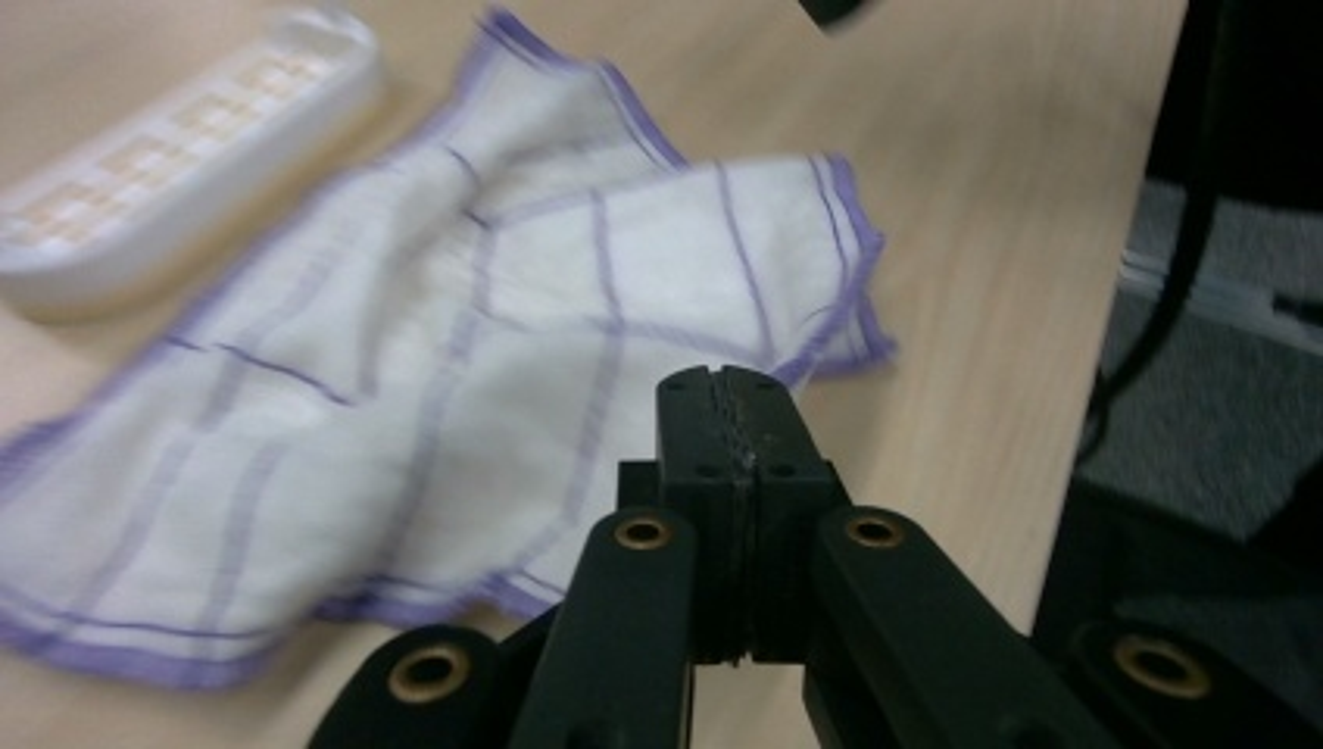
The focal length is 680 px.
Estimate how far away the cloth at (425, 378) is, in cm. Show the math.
Real size ≈ 23.7 cm
Opposite edges: (45, 660), (717, 163)
Size in pixels = √((717 − 45)² + (660 − 163)²) = 836 px
Distance from the camera = focal length × real size / size in pixels = 680 × 23.7 / 836 = 19.3 cm
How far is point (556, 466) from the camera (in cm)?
19.0
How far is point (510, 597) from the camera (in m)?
0.168
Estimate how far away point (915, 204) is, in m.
0.260
